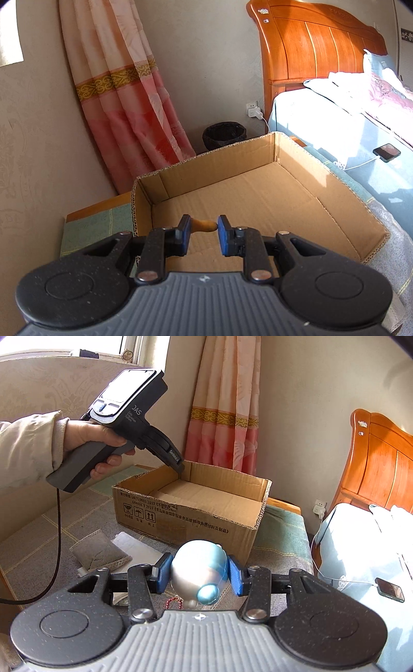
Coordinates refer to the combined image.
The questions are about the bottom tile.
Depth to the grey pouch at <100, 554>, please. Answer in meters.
0.240
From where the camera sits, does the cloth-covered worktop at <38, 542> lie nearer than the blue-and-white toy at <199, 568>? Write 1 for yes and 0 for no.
0
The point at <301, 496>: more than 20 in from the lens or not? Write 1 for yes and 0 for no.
1
